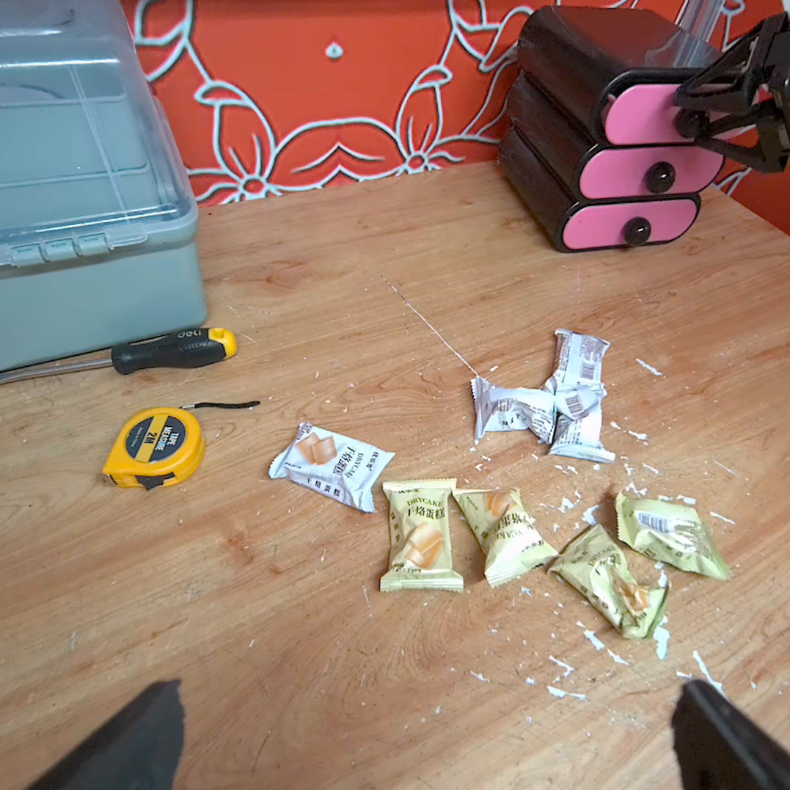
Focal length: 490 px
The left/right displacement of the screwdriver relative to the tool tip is 190 millimeters left.
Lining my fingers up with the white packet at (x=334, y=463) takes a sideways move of 64 millimeters left.
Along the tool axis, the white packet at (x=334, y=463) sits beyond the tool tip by 252 millimeters.
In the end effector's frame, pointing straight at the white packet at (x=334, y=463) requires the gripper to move down.
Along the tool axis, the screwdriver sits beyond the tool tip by 339 millimeters.
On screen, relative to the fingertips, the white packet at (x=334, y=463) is higher.
